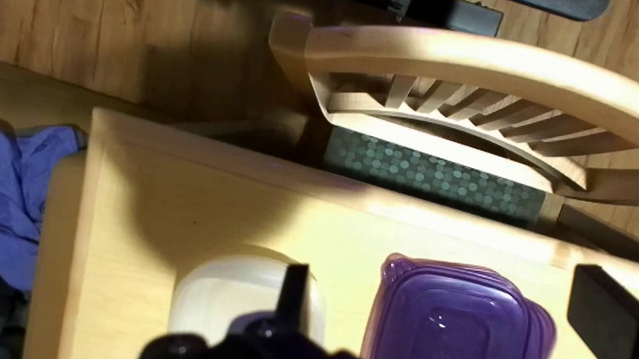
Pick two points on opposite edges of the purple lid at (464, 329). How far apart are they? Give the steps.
Actual size ≈ 20.8 cm
Edge pixels: (370, 315), (553, 344)
Size in pixels = sqrt((553 - 370)^2 + (344 - 315)^2) = 185 px
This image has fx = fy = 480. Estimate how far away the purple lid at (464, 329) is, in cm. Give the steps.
Distance = focal length * actual size / size in pixels = 480 * 20.8 / 185 = 54.0 cm
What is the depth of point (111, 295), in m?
0.564
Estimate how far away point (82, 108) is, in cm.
84.6
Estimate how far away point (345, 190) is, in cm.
52.1
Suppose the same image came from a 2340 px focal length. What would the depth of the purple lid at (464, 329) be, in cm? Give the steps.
Distance = focal length * actual size / size in pixels = 2340 * 20.8 / 185 = 263.1 cm
